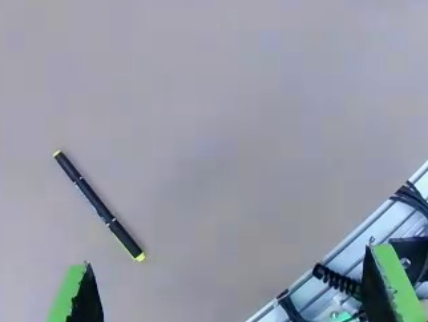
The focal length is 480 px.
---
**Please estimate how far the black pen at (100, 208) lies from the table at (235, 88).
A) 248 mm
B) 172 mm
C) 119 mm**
B) 172 mm

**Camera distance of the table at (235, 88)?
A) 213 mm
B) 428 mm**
B) 428 mm

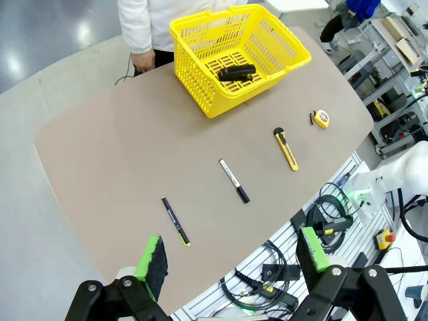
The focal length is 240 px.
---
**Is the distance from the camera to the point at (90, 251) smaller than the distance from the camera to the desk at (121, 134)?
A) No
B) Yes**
B) Yes

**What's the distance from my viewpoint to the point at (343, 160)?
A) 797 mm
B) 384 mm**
A) 797 mm

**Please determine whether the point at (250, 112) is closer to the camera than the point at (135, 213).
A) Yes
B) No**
B) No

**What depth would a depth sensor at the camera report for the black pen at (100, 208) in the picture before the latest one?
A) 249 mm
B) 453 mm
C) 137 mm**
B) 453 mm

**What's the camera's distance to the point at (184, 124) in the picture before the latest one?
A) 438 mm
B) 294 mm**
A) 438 mm

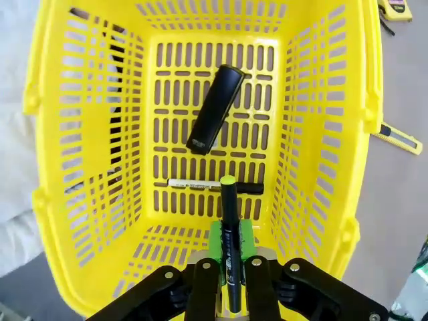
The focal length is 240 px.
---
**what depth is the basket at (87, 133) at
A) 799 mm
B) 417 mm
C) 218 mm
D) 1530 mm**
C) 218 mm

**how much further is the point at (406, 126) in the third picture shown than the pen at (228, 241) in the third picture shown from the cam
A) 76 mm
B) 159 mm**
B) 159 mm

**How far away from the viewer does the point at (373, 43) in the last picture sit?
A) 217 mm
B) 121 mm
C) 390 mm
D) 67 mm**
B) 121 mm

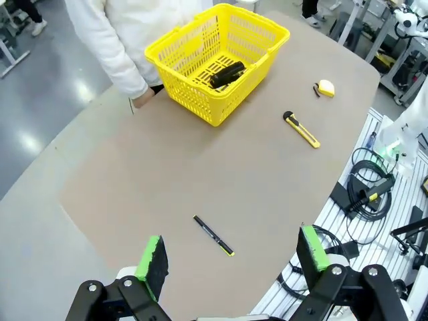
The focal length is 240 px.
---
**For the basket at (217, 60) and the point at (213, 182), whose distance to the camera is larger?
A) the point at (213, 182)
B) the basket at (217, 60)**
B) the basket at (217, 60)

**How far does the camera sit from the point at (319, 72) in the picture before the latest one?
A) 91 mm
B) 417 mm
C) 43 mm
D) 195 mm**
D) 195 mm

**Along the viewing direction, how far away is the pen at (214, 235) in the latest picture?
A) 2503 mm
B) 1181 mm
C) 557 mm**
C) 557 mm

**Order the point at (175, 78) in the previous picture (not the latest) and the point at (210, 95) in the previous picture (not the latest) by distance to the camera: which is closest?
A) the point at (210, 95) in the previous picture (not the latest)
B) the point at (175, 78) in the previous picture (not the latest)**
A) the point at (210, 95) in the previous picture (not the latest)

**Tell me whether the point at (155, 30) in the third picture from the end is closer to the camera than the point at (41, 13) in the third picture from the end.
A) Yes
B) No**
A) Yes

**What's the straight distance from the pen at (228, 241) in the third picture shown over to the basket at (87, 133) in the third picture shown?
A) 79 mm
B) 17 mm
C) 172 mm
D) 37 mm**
C) 172 mm

